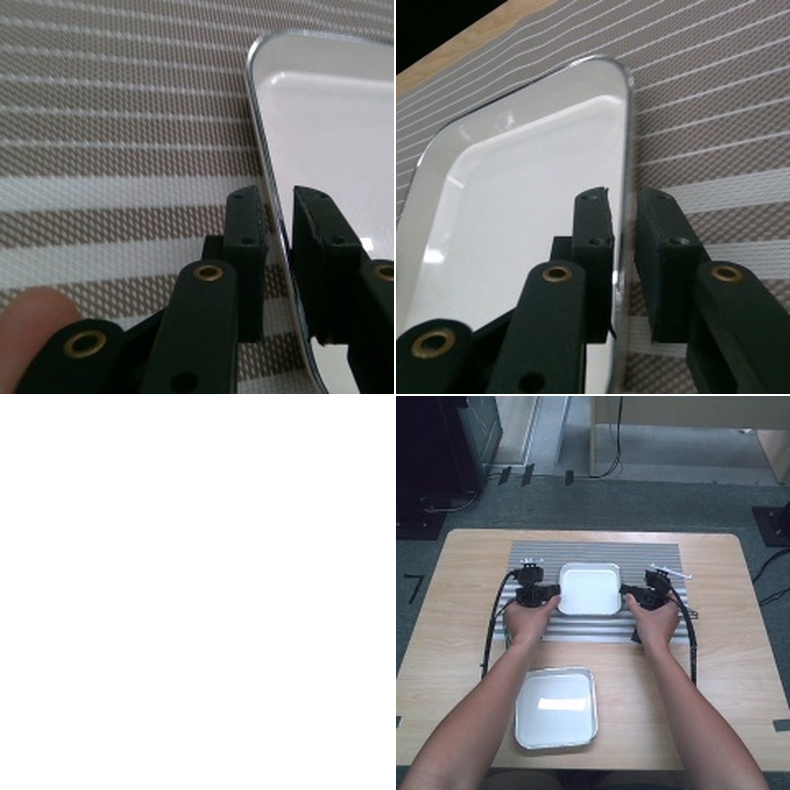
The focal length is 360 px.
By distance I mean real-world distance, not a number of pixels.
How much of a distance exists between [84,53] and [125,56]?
0.050 ft

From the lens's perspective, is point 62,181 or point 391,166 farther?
point 391,166

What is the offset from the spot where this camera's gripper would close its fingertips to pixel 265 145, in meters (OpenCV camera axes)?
(-0.003, -0.023, 0.001)

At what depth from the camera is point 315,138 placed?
0.502 feet

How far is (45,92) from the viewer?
0.134 meters

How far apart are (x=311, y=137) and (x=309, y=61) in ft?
0.126

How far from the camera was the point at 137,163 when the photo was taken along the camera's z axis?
0.425 feet

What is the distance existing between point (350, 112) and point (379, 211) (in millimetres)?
51

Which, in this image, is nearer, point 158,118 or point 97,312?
point 97,312

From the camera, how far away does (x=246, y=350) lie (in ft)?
0.365

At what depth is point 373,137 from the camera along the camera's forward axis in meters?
0.161

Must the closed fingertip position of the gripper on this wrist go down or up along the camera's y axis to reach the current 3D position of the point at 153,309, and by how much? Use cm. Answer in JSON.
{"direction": "down", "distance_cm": 2.8}

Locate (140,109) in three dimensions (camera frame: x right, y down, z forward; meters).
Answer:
(-0.021, -0.033, 0.139)

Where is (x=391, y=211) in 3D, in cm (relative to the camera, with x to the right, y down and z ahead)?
(8.5, 0.6, 14.5)

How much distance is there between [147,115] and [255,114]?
0.043 metres

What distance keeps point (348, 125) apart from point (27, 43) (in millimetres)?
138

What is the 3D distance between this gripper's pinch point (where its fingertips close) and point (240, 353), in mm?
44

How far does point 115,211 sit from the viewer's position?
0.121 meters

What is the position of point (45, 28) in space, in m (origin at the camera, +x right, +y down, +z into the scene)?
(-0.058, -0.065, 0.145)

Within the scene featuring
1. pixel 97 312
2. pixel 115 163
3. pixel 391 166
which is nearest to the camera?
pixel 97 312

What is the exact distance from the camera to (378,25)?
198 millimetres

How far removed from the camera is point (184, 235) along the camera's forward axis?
0.401ft

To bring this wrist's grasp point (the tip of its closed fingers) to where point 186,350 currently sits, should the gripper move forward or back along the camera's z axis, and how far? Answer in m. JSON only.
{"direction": "back", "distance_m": 0.063}

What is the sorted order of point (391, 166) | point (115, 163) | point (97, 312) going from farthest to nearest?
point (391, 166) > point (115, 163) > point (97, 312)

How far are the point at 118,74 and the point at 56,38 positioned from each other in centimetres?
2.7

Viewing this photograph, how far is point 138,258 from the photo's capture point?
11.6 centimetres
